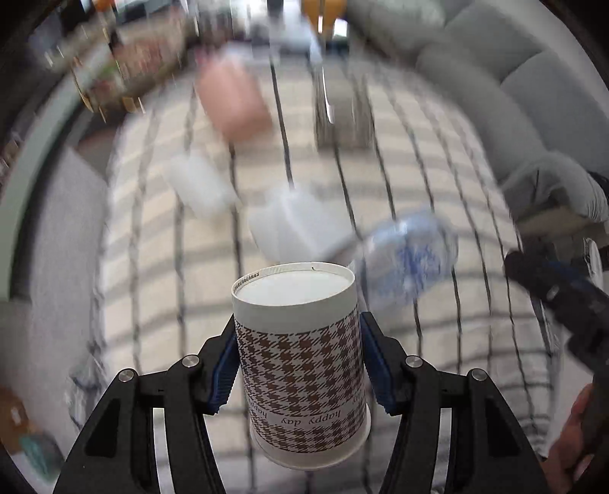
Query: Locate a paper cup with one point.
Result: 300,360
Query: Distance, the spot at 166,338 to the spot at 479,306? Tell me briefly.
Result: It's about 34.3 centimeters.
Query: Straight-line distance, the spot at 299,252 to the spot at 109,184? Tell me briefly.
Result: Best guess: 26.8 centimeters.
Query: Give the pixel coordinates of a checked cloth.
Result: 190,247
